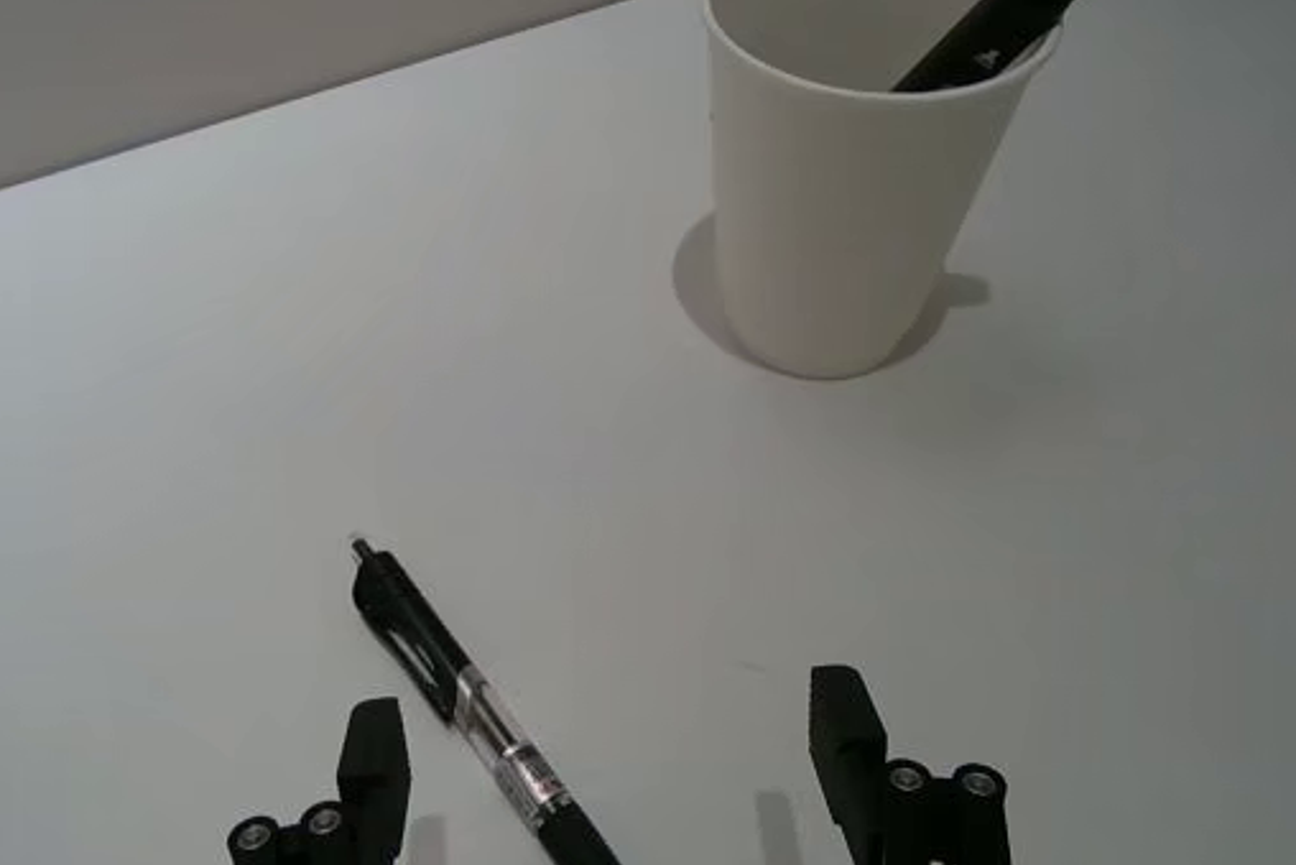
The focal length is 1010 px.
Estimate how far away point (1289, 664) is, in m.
0.27
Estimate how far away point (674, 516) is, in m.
0.29
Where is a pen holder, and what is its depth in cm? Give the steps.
Position in the image: (855, 164)
Edges: (712, 151), (1002, 137)
Size in the image = √((1002 − 712)² + (151 − 137)²) = 290 px
True size ≈ 7.5 cm
Depth = focal length × true size ÷ size in the image = 1010 × 7.5 ÷ 290 = 26.1 cm
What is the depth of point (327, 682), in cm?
26.1
